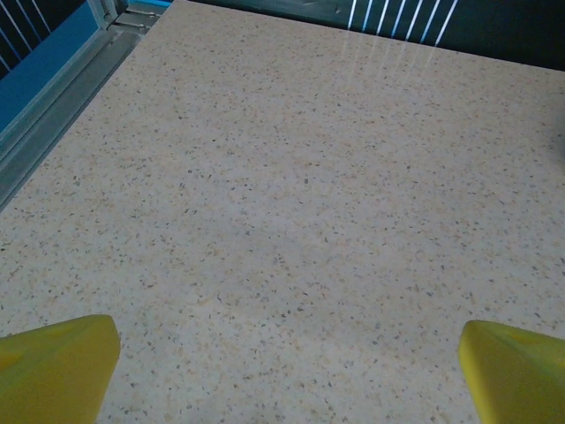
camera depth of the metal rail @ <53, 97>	37.1 cm
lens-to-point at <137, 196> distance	27.7 cm
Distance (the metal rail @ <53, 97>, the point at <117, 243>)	22.8 cm
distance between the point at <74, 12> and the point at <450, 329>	54.0 cm
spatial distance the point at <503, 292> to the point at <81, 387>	27.0 cm
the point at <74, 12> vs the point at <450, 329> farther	the point at <74, 12>
